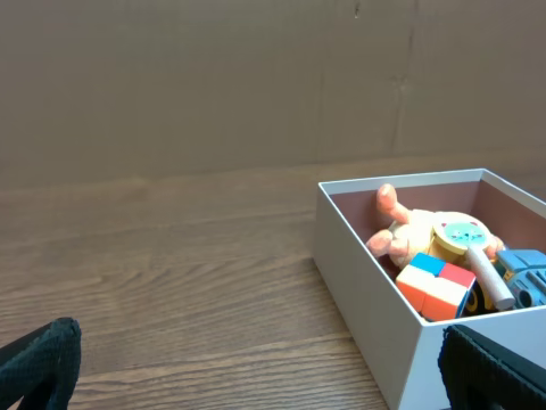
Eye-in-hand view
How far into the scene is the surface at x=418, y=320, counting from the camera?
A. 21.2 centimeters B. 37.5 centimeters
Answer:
A.
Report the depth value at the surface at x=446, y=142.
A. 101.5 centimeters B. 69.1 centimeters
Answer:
B.
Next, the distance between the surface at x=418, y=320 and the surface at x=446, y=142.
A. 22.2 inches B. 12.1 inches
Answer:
A.
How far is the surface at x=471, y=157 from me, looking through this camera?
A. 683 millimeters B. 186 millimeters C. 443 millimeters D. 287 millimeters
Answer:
A.
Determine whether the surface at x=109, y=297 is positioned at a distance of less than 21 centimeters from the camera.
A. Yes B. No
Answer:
B.
